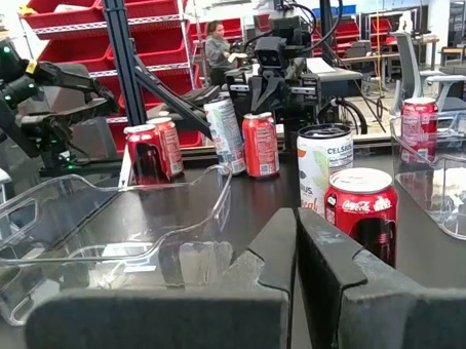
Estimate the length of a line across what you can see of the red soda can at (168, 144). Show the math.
Real size ≈ 12.4 cm
Opposite edges: (159, 118), (179, 173)
Size in the image = sqrt((179 - 159)^2 + (173 - 118)^2) = 59 px
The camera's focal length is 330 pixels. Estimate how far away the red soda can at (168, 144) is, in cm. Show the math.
Depth = focal length * real size / size in the image = 330 * 12.4 / 59 = 69.4 cm
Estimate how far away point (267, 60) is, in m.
0.589
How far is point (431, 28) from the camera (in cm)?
368.7
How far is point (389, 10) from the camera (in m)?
3.699
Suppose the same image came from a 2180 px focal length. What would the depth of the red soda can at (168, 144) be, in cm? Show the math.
Depth = focal length * real size / size in the image = 2180 * 12.4 / 59 = 458.2 cm
